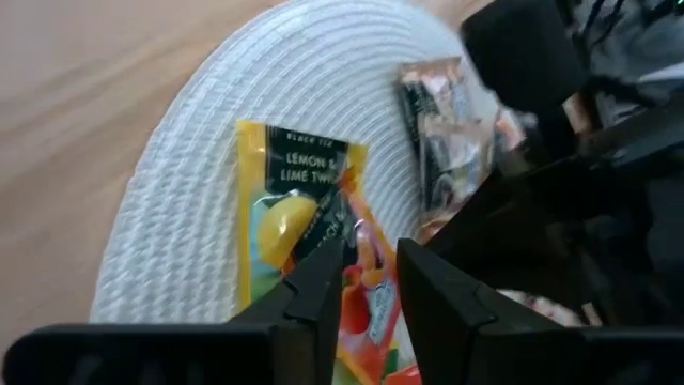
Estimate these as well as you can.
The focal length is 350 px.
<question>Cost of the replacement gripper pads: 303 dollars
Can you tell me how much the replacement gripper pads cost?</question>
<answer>The replacement gripper pads cost 303 dollars.</answer>
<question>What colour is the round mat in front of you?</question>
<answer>The round mat is white.</answer>
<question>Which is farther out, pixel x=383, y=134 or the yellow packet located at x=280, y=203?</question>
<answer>Pixel x=383, y=134 is further away.</answer>
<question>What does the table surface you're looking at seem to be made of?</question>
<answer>It seems to be made of wood.</answer>
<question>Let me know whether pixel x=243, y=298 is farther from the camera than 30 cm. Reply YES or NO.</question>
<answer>NO</answer>
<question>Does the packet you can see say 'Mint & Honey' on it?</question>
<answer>No, it says 'Lemon & Lime Twist'.</answer>
